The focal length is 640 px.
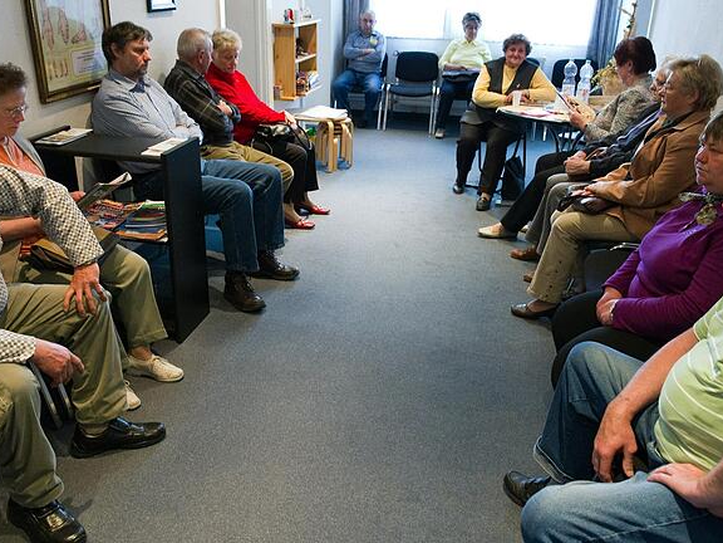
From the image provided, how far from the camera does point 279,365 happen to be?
2543 mm

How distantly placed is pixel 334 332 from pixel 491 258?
1.26 m

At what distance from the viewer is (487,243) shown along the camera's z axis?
3.88 meters

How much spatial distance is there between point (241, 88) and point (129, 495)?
262cm

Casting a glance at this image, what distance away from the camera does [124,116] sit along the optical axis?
2.84 m

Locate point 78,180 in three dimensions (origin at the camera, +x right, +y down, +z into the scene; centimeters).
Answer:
(-125, -40, 290)

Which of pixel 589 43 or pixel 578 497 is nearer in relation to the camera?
pixel 578 497

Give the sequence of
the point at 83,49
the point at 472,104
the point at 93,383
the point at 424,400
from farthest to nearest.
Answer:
1. the point at 472,104
2. the point at 83,49
3. the point at 424,400
4. the point at 93,383

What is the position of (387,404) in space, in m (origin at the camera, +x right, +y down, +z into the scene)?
(0.09, 0.48, 2.32)

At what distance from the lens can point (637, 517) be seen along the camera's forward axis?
3.93 ft

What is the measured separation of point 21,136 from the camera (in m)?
2.58

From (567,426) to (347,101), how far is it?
220 inches

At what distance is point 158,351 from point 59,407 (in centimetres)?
48

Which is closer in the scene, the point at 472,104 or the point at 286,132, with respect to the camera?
the point at 286,132

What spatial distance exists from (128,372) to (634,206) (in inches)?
83.6

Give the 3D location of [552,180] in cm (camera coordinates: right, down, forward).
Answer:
(103, -49, 343)

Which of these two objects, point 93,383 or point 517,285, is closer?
point 93,383

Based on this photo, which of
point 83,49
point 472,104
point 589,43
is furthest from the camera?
point 589,43

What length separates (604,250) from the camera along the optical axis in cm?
260

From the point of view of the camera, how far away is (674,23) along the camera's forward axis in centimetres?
413

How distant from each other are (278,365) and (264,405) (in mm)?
268

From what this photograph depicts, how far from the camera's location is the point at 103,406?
6.52 feet

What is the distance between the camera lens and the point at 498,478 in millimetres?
1967
